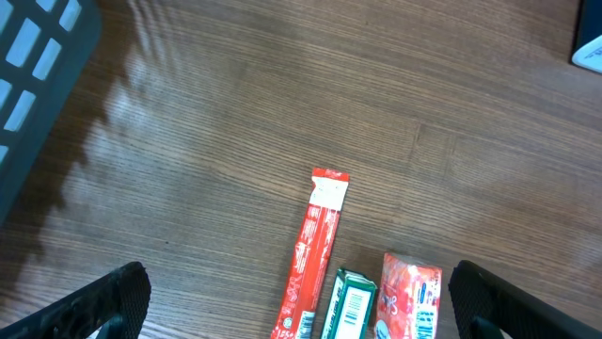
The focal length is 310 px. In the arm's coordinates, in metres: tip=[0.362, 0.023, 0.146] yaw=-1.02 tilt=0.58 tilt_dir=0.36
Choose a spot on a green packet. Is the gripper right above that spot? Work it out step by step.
Green packet: pixel (354, 290)
Spot straight below the gripper: (276, 231)
Offset right in the image ≈ 0.055 m
Offset up in the image ≈ -0.040 m
Image right, in the arm's axes = (cos(yaw), sin(yaw)) = (cos(-1.02), sin(-1.02)) = (0.523, -0.852)
Image up, in the arm's axes = (-sin(yaw), cos(yaw)) = (0.852, 0.523)
Move = offset right × image right + offset up × image up = 0.055 × (0.523, -0.852) + (-0.040) × (0.852, 0.523) = (-0.005, -0.068) m
New position = tip + move = (0.362, 0.023) + (-0.005, -0.068) = (0.357, -0.045) m
Distance to move = √((-0.005)² + (-0.068)²) = 0.068 m
Lined up (within 0.02 m)? 0.068 ≥ 0.02, so no
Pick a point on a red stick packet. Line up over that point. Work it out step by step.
Red stick packet: pixel (331, 180)
Spot straight below the gripper: (276, 231)
Offset right in the image ≈ 0.044 m
Offset up in the image ≈ 0.042 m
Image right, in the arm's axes = (cos(yaw), sin(yaw)) = (cos(-1.02), sin(-1.02)) = (0.523, -0.852)
Image up, in the arm's axes = (-sin(yaw), cos(yaw)) = (0.852, 0.523)
Move = offset right × image right + offset up × image up = 0.044 × (0.523, -0.852) + 0.042 × (0.852, 0.523) = (0.059, -0.016) m
New position = tip + move = (0.362, 0.023) + (0.059, -0.016) = (0.421, 0.007) m
Distance to move = √(0.059² + (-0.016)²) = 0.061 m
Already lined up (within 0.02 m)? 0.061 ≥ 0.02, so no
